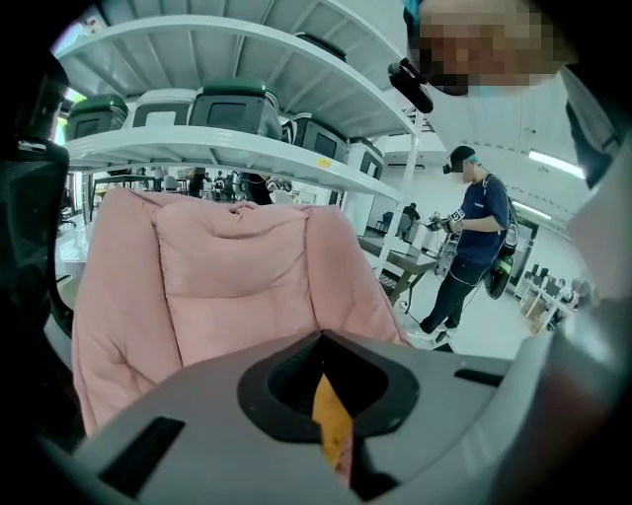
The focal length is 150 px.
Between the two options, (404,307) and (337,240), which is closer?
(337,240)

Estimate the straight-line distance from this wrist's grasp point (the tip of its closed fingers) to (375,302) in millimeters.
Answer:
302

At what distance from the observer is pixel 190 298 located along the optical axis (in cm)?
24.3

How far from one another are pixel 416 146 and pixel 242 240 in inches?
39.96

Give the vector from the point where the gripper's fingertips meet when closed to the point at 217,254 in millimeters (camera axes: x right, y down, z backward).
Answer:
(-214, -52, -161)

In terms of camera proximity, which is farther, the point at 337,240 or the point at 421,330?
the point at 421,330

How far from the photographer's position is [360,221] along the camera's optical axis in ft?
4.251

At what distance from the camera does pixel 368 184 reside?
23.85 inches

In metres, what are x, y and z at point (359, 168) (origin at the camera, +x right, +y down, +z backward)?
(0.216, -0.454, -0.701)

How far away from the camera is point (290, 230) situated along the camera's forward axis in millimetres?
377

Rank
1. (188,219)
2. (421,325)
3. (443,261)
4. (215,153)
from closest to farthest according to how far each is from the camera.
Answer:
(188,219), (215,153), (421,325), (443,261)

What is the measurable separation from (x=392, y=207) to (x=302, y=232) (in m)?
4.579

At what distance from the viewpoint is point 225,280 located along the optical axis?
11.37 inches

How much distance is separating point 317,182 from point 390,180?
4031 mm

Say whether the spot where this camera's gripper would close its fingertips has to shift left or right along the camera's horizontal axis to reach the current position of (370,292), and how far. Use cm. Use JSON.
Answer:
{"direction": "right", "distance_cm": 12.9}

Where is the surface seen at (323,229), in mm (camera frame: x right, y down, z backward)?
(14, -74, -434)

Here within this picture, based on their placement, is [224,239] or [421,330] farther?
[421,330]

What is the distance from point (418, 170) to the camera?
3.277 m

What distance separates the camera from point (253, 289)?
1.096ft

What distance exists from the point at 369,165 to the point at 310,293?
0.762 m

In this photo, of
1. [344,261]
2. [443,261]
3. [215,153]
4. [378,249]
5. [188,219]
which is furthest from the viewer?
[443,261]

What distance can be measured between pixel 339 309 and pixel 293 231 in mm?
240

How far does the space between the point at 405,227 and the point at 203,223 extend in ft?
12.736

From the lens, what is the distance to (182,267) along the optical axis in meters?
0.230

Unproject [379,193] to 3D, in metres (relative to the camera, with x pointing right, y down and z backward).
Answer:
(0.320, -0.319, -0.717)

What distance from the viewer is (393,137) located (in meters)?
2.865

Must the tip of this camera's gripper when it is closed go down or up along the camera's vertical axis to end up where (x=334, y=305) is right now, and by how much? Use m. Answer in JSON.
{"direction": "down", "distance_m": 0.083}
